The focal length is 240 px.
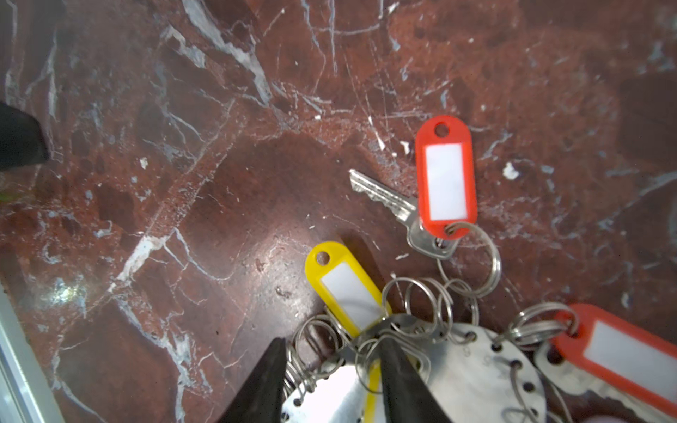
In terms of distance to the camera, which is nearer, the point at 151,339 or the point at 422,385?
the point at 422,385

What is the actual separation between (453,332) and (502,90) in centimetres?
9.5

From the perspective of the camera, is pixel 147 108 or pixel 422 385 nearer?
pixel 422 385

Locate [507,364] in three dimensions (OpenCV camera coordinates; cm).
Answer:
(6.7, 5.4, 9.0)

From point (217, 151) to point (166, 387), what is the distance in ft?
0.426

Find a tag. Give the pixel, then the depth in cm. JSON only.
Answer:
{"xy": [348, 289], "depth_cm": 10.4}

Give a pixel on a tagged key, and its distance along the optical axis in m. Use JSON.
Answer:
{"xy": [445, 183], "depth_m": 0.098}

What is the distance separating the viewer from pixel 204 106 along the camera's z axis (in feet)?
0.433

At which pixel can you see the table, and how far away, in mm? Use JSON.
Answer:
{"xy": [183, 146], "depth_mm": 135}

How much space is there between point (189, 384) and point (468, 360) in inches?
5.62

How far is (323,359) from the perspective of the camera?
11.4 centimetres

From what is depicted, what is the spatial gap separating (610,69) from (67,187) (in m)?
0.288

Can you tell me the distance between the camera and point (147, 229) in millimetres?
141

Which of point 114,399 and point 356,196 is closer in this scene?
point 356,196

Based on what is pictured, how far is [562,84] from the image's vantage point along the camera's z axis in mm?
93

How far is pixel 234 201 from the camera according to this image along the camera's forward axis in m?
0.127

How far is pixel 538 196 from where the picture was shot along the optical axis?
95 millimetres

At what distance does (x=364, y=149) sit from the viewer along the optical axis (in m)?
0.111

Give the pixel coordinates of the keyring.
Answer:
(476, 366)

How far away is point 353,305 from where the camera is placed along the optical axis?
0.104 m

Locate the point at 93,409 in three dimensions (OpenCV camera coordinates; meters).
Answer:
(-0.149, 0.116, 0.150)
